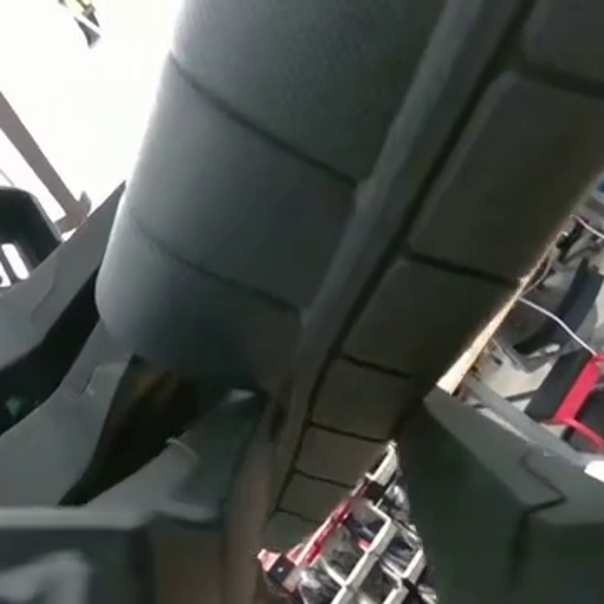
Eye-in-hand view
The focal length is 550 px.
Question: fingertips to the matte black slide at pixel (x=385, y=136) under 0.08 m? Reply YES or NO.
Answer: YES

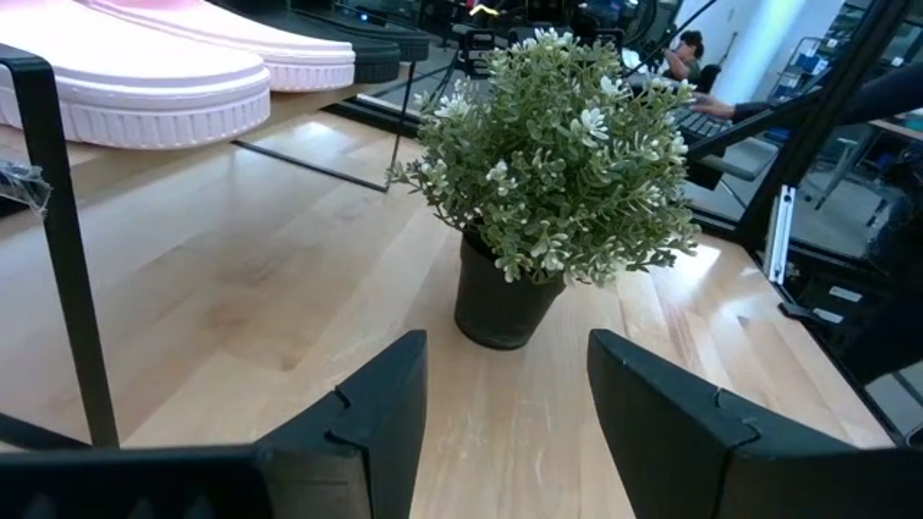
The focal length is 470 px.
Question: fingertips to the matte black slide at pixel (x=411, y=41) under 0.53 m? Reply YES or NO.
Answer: YES

